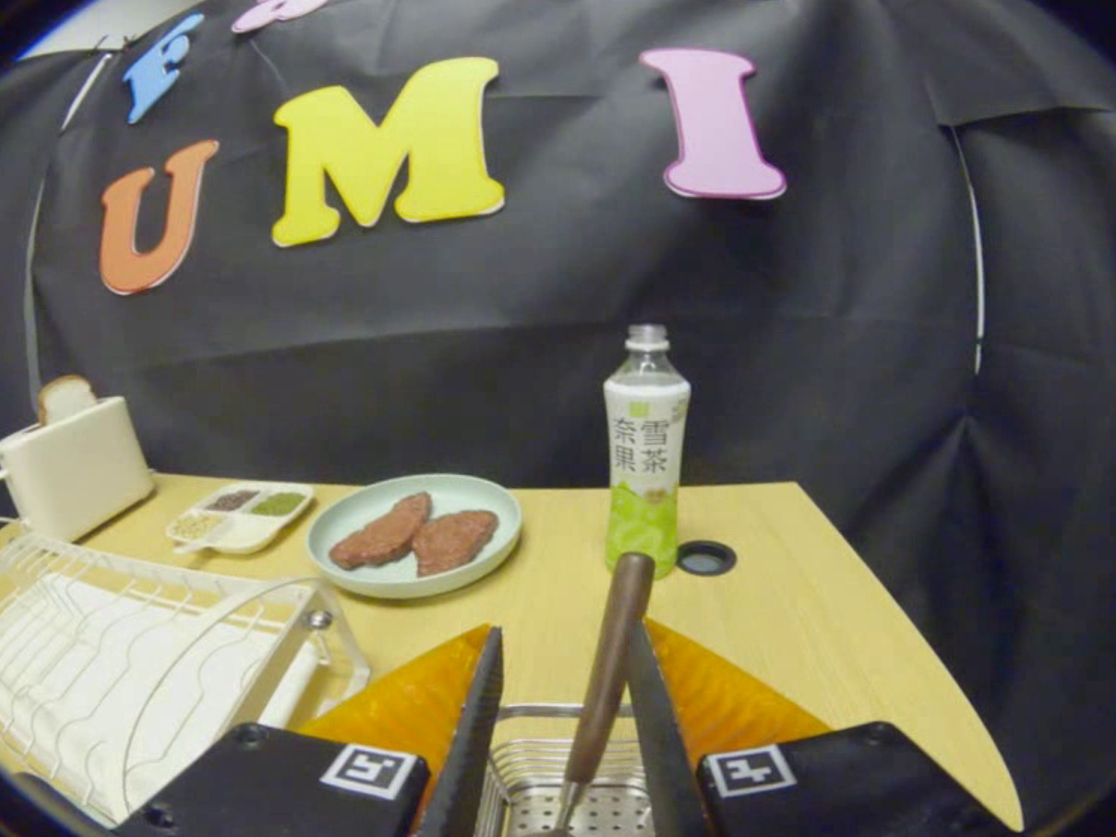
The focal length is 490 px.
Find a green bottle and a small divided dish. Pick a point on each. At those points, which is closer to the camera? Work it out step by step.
Green bottle: pixel (645, 465), depth ≈ 31.8 cm
Small divided dish: pixel (244, 516), depth ≈ 44.3 cm
Comparison: 31.8 < 44.3
Closer: green bottle
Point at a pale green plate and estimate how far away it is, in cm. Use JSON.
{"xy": [401, 582], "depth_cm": 32.0}
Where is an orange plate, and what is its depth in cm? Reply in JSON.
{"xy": [400, 705], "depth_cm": 9.2}
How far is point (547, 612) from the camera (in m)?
0.33
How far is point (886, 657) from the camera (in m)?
0.24
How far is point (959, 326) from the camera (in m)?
0.50
